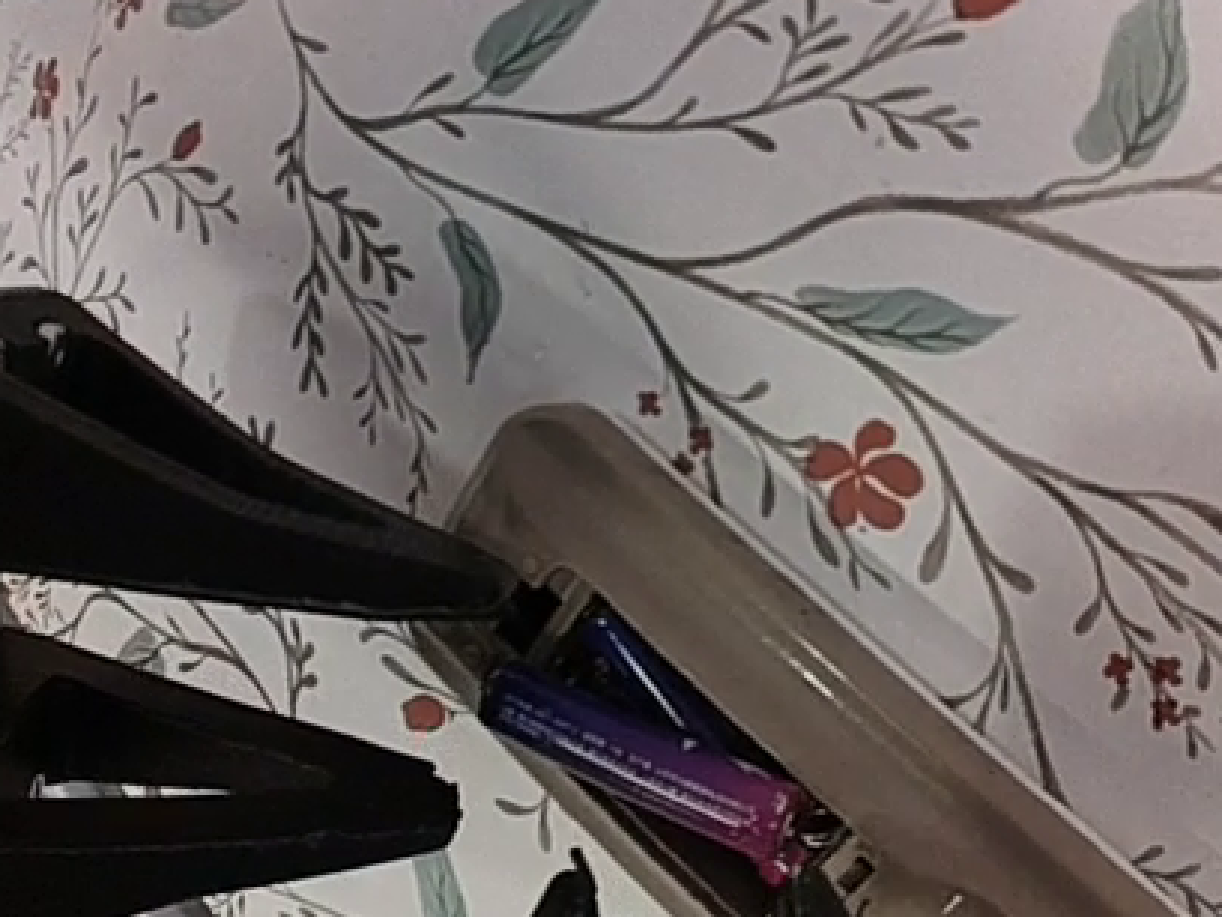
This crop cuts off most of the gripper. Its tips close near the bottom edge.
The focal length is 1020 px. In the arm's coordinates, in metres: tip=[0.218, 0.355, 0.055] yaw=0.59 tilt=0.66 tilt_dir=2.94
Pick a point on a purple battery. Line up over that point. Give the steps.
Purple battery: at (715, 796)
Going straight down, the gripper lands at: (784, 816)
Error right in the image ≈ -0.008 m
Error up in the image ≈ 0.002 m
Image right, in the arm's axes = (cos(yaw), sin(yaw)) = (cos(0.59), sin(0.59)) = (0.831, 0.556)
Image up, in the arm's axes = (-sin(yaw), cos(yaw)) = (-0.556, 0.831)
Move = error right × image right + error up × image up = -0.008 × (0.831, 0.556) + 0.002 × (-0.556, 0.831) = (-0.008, -0.003) m
Target = tip + move = (0.218, 0.355) + (-0.008, -0.003) = (0.210, 0.352) m
Length of the move = √((-0.008)² + (-0.003)²) = 0.009 m
Already lined up (within 0.02 m)? 0.009 < 0.02, so yes
